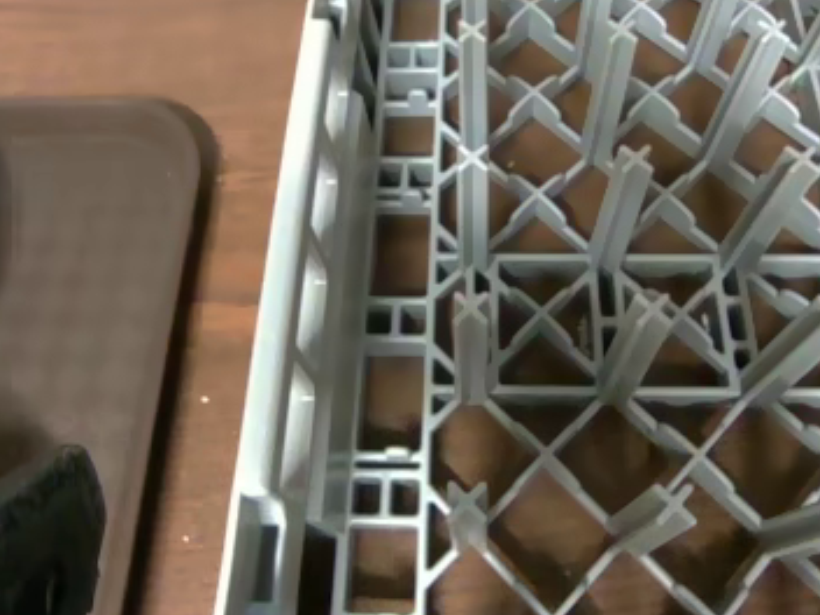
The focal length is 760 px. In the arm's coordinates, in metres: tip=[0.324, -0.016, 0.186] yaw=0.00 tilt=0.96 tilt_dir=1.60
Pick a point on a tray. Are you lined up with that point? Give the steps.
Tray: pixel (57, 185)
Going straight down, the gripper lands at: (481, 613)
Offset right in the image ~ -0.193 m
Offset up in the image ~ 0.176 m
Image right, in the arm's axes = (cos(yaw), sin(yaw)) = (cos(0.00), sin(0.00)) = (1.000, 0.000)
Image up, in the arm's axes = (-sin(yaw), cos(yaw)) = (0.000, 1.000)
Move = offset right * image right + offset up * image up = -0.193 * (1.000, 0.000) + 0.176 * (0.000, 1.000) = (-0.193, 0.176) m
Goal = tip + move = (0.324, -0.016) + (-0.193, 0.176) = (0.131, 0.160) m
Length of the move = sqrt((-0.193)**2 + 0.176**2) = 0.261 m
Lined up (within 0.02 m)? 0.261 >= 0.02, so no
